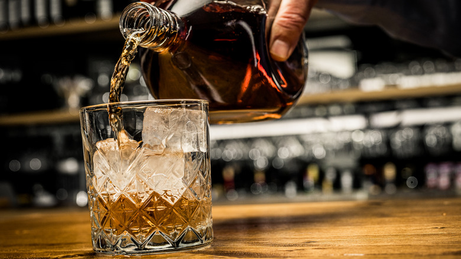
Distance of the glass rim from the lens?

48.0cm.

Say the depth of the glass base.

48.1cm.

Looking at this photo, what's the depth of the large ice cube at (175, 129)?

48.6cm.

How far does the glass tumbler lie from the point of view of this shot?

48.0cm.

